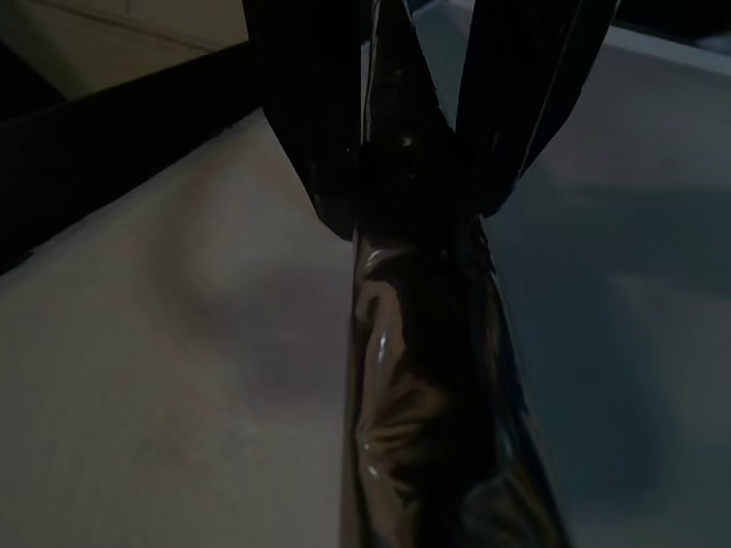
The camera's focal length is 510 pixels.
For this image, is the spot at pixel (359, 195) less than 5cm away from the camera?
No
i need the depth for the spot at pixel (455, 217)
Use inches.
About 3.1in
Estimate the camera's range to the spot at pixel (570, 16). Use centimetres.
About 6.5cm
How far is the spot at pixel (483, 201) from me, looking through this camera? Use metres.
About 0.087m
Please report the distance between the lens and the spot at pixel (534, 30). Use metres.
About 0.065m
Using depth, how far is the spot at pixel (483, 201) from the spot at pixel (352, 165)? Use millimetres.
About 23mm
